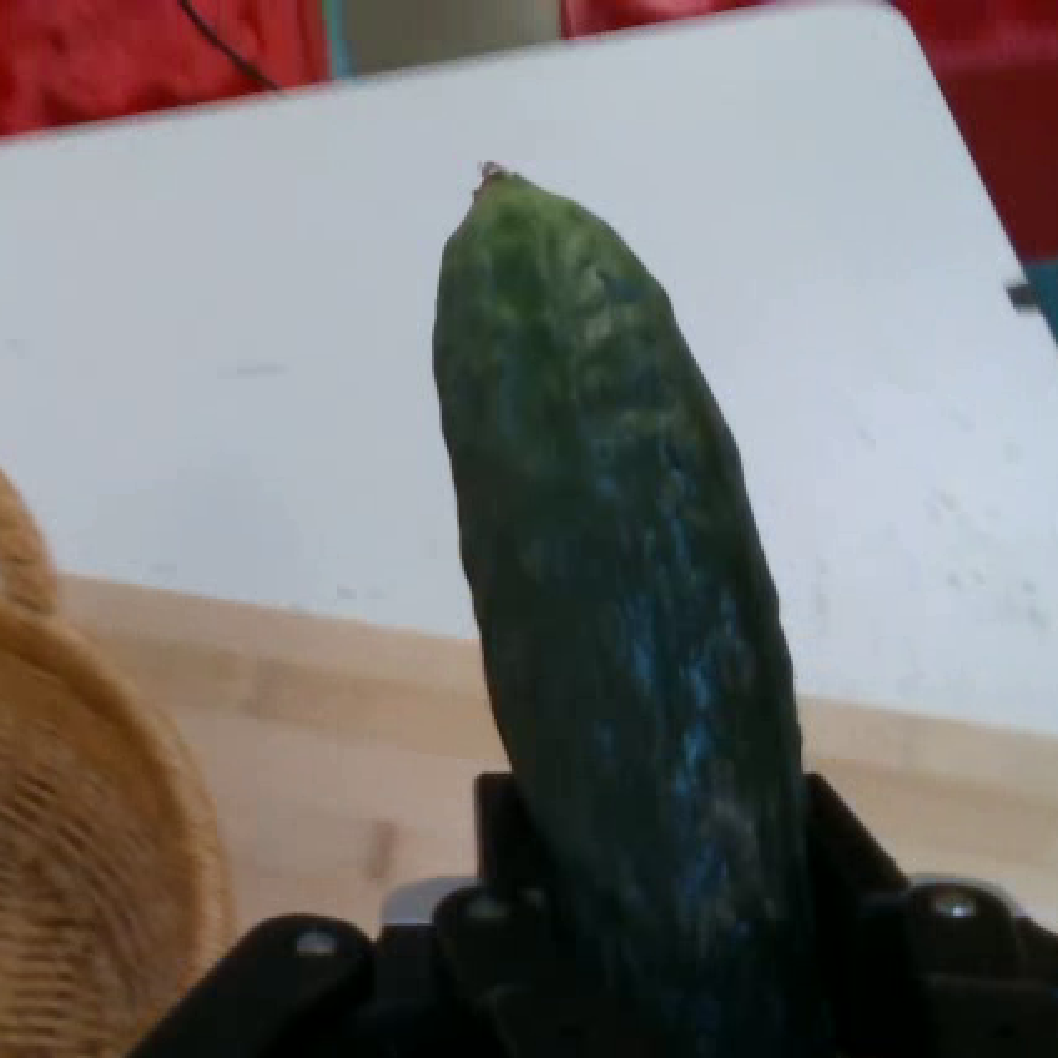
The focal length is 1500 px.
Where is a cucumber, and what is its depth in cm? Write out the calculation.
Pixel: (622, 592)
Endpoints: (486, 664), (777, 604)
Span in pixels = sqrt((777 - 486)^2 + (664 - 604)^2) = 297 px
Real span ≈ 3.1 cm
Depth = focal length * real span / span in pixels = 1500 * 3.1 / 297 = 15.7 cm
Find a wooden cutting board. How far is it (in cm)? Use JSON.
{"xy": [340, 737], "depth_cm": 48.7}
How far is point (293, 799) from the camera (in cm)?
47.7
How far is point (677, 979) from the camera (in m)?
0.147
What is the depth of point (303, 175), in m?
0.672
